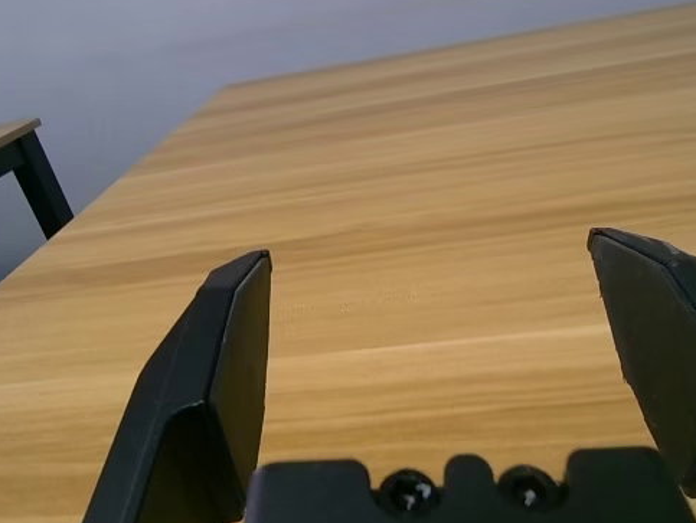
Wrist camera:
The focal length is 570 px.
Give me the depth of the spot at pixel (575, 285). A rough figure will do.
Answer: about 10 in
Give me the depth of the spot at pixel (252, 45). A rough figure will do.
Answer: about 39 in
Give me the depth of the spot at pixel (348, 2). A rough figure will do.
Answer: about 37 in
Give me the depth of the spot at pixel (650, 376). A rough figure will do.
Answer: about 4 in
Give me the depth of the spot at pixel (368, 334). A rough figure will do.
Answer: about 10 in
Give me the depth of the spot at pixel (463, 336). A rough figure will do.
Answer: about 10 in
